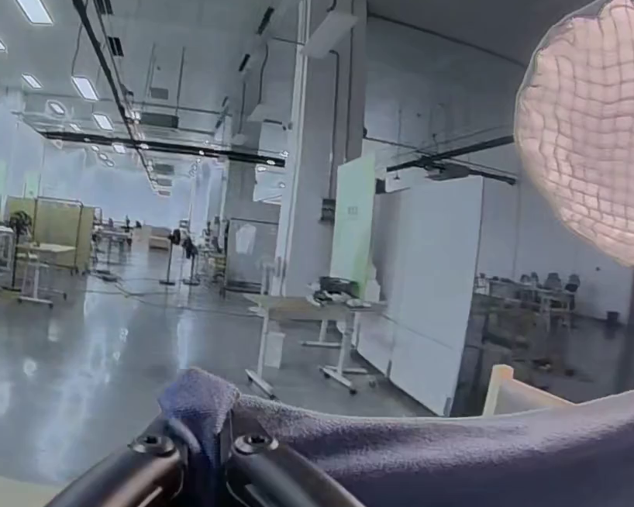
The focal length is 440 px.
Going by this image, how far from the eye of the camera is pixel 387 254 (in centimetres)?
440.1

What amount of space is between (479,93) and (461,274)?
260.36 inches

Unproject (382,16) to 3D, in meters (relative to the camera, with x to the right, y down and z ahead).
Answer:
(1.323, -4.028, 6.990)

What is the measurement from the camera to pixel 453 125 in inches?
355.74

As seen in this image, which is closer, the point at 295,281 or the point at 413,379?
the point at 413,379

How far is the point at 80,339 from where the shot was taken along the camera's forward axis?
12.529ft

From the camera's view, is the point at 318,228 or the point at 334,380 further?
the point at 318,228

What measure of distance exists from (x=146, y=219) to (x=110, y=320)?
9.382ft

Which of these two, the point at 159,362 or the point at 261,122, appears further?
the point at 261,122

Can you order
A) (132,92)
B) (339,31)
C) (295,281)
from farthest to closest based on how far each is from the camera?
(132,92)
(295,281)
(339,31)

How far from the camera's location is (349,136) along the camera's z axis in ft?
21.775

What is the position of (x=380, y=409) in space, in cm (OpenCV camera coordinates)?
(53.8, 121.0, 335.5)

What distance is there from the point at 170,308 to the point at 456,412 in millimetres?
4161

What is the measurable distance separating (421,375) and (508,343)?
63.17 inches

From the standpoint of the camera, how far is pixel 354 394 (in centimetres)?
362.4

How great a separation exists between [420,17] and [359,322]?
533.4cm

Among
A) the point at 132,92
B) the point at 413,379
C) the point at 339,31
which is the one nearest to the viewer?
the point at 413,379

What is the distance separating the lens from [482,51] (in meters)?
7.770

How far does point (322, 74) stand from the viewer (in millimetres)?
6482

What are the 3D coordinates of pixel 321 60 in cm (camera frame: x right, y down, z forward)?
(16.9, -296.0, 646.8)

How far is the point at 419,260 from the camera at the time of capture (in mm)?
3786

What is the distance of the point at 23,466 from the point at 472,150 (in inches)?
371.55

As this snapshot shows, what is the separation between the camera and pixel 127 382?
308.4cm
